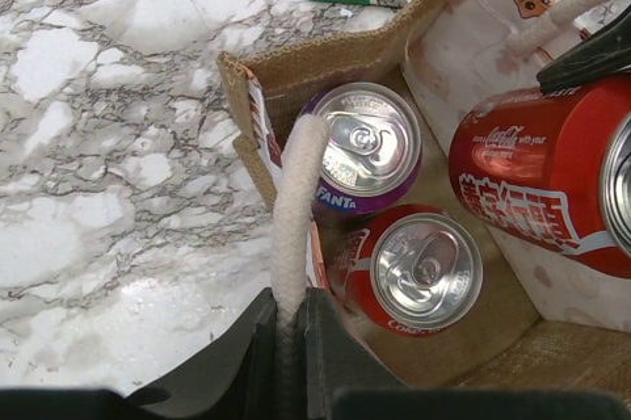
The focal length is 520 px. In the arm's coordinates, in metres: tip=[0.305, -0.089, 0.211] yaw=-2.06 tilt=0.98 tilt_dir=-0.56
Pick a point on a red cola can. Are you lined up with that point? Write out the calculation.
Red cola can: at (605, 172)
Where the gripper would land if lowered vertically: (273, 293)
Offset right in the image ≈ 0.085 m
Offset up in the image ≈ 0.034 m
Image right, in the arm's axes = (cos(yaw), sin(yaw)) = (cos(-2.06), sin(-2.06)) = (-0.470, -0.883)
Image up, in the arm's axes = (-sin(yaw), cos(yaw)) = (0.883, -0.470)
Move = offset right * image right + offset up * image up = 0.085 * (-0.470, -0.883) + 0.034 * (0.883, -0.470) = (-0.010, -0.091) m
Target = tip + move = (0.305, -0.089) + (-0.010, -0.091) = (0.295, -0.180) m
Distance to move = sqrt((-0.010)^2 + (-0.091)^2) = 0.092 m
Lined up (within 0.02 m)? 0.092 >= 0.02, so no
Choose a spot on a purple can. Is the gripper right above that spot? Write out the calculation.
Purple can: at (374, 148)
Where the gripper would land if lowered vertically: (273, 293)
Offset right in the image ≈ 0.043 m
Offset up in the image ≈ 0.067 m
Image right, in the arm's axes = (cos(yaw), sin(yaw)) = (cos(-2.06), sin(-2.06)) = (-0.470, -0.883)
Image up, in the arm's axes = (-sin(yaw), cos(yaw)) = (0.883, -0.470)
Move = offset right * image right + offset up * image up = 0.043 * (-0.470, -0.883) + 0.067 * (0.883, -0.470) = (0.039, -0.069) m
Target = tip + move = (0.305, -0.089) + (0.039, -0.069) = (0.344, -0.158) m
Distance to move = sqrt(0.039^2 + (-0.069)^2) = 0.079 m
Lined up (within 0.02 m)? 0.079 >= 0.02, so no
